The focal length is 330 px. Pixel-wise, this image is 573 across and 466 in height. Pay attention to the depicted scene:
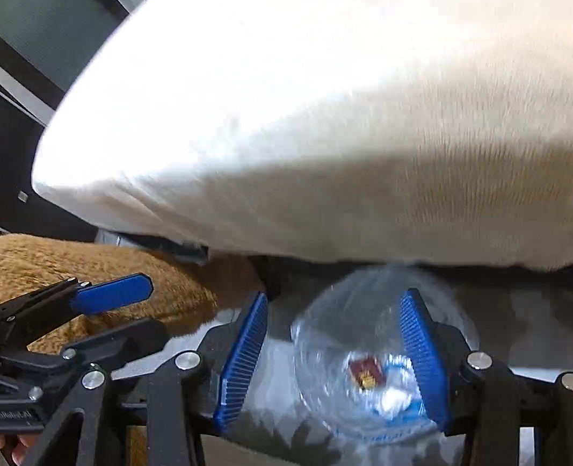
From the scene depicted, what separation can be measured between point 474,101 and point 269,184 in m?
0.128

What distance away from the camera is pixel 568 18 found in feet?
0.270

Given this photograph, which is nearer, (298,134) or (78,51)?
(298,134)

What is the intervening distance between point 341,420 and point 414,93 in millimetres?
427

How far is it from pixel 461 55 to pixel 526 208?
88mm

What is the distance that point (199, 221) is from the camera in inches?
11.52

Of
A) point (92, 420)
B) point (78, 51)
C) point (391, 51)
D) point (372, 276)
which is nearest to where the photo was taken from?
point (92, 420)

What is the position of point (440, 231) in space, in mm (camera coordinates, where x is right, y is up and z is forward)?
(97, 0, 194)

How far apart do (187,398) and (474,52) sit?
0.164 meters

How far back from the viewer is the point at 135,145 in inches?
10.30

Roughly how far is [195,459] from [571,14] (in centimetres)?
20.7

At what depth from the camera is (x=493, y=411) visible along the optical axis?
0.054 meters

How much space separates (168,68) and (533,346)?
1.959 feet

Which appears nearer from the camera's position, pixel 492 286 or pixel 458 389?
pixel 458 389

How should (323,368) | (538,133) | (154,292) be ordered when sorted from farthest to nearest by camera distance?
(323,368) → (154,292) → (538,133)

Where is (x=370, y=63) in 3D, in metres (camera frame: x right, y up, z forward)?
(0.039, 0.083, 0.141)

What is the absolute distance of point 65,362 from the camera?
4.28 inches

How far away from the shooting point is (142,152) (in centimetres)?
25.4

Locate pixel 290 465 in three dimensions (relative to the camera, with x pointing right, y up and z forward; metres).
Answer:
(-0.007, -0.348, 0.406)

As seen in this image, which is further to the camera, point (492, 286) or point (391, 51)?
point (492, 286)

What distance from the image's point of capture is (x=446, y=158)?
0.446 ft

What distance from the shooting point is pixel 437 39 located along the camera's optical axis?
12.1 centimetres

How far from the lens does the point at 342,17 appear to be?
0.508 ft
